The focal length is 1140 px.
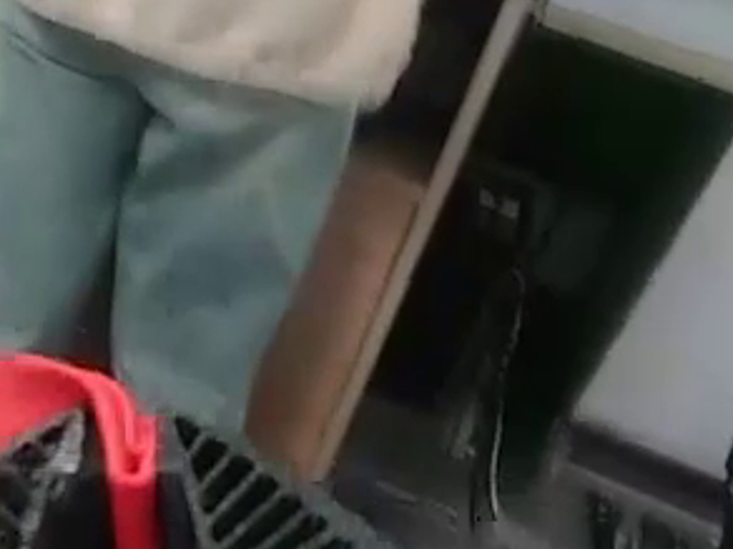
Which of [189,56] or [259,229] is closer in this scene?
[189,56]

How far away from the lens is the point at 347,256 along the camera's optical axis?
3.783ft

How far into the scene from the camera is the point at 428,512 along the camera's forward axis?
61.16 inches

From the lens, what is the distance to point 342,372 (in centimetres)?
122.5

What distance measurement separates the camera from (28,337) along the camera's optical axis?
100.8 centimetres

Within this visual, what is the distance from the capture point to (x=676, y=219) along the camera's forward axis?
1.539 m

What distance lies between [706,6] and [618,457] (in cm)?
70.4

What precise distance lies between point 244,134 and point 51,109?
16.5 centimetres

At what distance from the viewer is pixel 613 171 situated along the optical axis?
1.509 m

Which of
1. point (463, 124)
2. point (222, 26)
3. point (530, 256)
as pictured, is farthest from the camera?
point (530, 256)

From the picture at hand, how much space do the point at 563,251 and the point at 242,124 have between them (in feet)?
2.661

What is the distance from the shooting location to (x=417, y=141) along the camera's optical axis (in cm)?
114.3

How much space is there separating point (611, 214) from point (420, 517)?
1.544 feet

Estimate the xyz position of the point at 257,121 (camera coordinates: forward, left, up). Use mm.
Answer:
(859, 82, 116)

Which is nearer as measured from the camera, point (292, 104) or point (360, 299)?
point (292, 104)

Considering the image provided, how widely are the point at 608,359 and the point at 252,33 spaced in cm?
106.7

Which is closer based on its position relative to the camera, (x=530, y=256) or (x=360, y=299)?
(x=360, y=299)

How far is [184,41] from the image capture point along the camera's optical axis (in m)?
0.789

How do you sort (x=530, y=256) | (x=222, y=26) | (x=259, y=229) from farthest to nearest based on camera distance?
(x=530, y=256)
(x=259, y=229)
(x=222, y=26)

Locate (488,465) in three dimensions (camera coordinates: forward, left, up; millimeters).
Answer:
(1650, -169, -268)

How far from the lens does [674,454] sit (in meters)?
1.712

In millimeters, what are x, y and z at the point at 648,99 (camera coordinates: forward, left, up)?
(1446, -337, 213)
